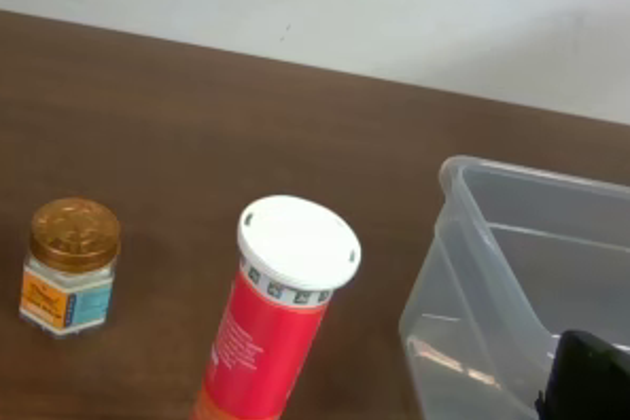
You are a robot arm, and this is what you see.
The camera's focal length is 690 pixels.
- What is the maximum extent of the small gold-lidded jar seen at (x=75, y=225)?
(A) 4.7 inches
(B) 1.3 inches
(C) 2.4 inches
(D) 9.0 inches
- C
